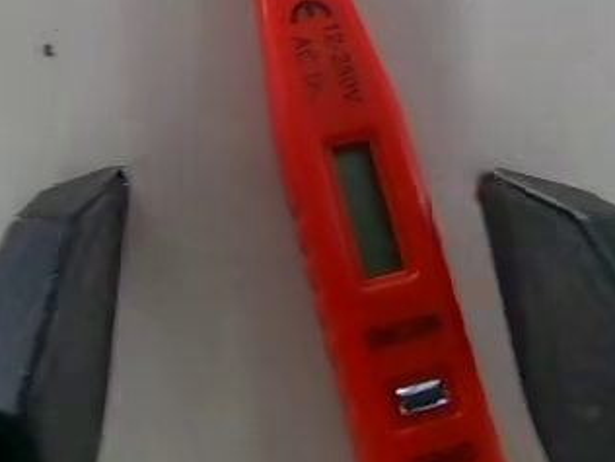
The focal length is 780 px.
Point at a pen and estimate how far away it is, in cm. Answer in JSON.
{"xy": [347, 190], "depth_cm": 9.5}
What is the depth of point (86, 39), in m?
0.104
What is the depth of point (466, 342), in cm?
9.5
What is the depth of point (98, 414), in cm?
8.2
